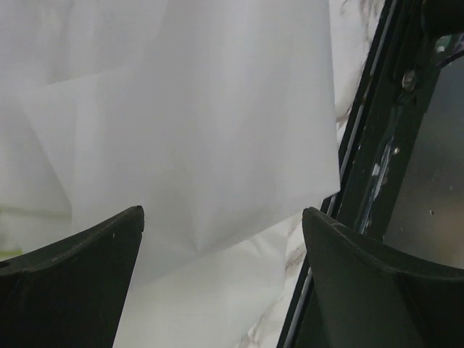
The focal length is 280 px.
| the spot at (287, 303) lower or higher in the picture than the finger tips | Lower. |
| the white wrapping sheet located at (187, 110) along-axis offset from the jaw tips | 0.125 m. |
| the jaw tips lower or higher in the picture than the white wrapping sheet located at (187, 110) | Lower. |
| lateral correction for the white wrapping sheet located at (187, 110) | Left. |
